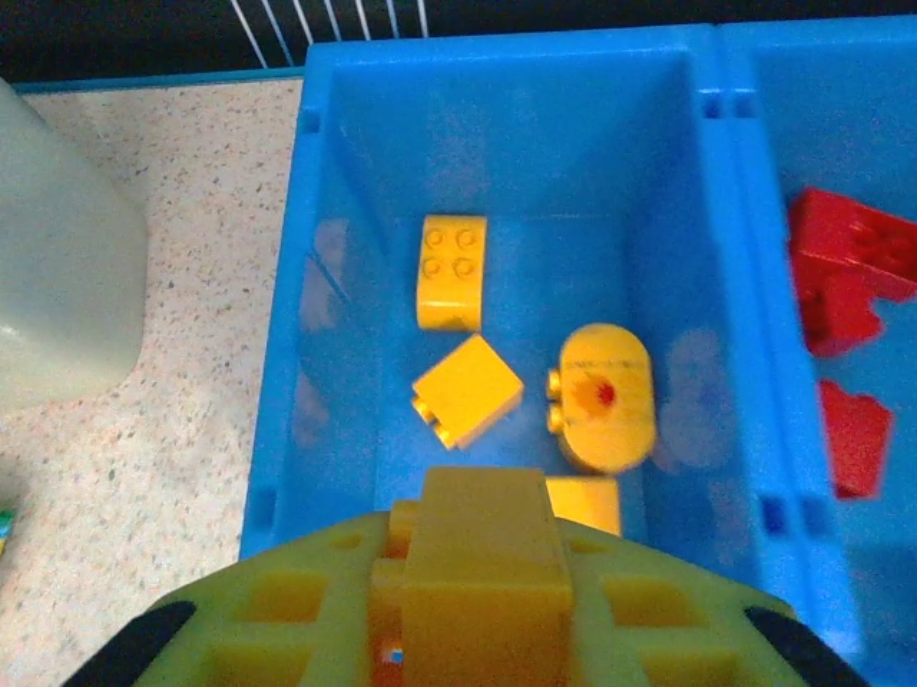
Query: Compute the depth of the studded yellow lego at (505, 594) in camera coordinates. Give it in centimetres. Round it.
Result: 6
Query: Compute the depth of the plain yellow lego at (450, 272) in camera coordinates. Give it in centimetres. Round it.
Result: 28
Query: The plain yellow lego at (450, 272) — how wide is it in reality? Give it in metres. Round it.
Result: 0.03
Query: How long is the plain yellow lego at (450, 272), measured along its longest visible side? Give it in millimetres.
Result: 58
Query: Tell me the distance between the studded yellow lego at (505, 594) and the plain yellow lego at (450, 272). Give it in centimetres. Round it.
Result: 22
